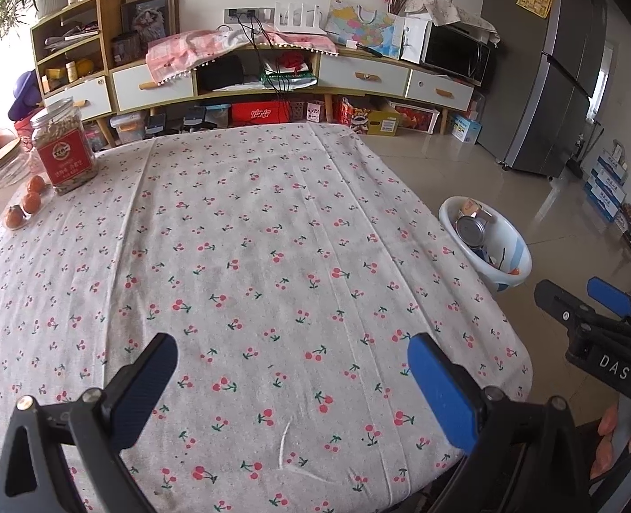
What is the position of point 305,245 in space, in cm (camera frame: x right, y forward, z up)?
(-1.1, 29.8, 1.1)

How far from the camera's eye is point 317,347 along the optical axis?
22.4 cm

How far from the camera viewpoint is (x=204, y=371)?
7.67 inches

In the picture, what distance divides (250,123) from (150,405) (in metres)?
1.352

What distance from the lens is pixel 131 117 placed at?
0.942 m

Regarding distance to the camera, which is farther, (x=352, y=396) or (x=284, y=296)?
(x=284, y=296)

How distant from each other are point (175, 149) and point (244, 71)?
38.45 inches

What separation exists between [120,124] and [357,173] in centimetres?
120.9

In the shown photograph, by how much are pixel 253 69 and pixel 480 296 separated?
4.354ft

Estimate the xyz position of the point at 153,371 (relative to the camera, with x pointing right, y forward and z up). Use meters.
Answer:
(-0.054, 0.076, -0.039)

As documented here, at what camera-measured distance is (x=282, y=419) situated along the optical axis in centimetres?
17.9

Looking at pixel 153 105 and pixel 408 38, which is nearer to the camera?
pixel 153 105

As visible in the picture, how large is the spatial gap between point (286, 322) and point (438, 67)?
149.5 centimetres

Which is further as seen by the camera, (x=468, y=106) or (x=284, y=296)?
(x=468, y=106)

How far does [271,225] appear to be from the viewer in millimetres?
314

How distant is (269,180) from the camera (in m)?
0.371

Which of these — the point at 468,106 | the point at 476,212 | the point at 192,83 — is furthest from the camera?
the point at 468,106

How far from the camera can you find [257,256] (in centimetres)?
28.0

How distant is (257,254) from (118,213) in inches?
7.98

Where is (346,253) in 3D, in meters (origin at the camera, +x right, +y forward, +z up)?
(0.033, 0.296, 0.003)

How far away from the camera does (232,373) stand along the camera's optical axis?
198 mm

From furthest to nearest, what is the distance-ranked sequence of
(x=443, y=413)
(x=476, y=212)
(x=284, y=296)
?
(x=476, y=212)
(x=284, y=296)
(x=443, y=413)

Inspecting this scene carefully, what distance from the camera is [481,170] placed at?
1264mm
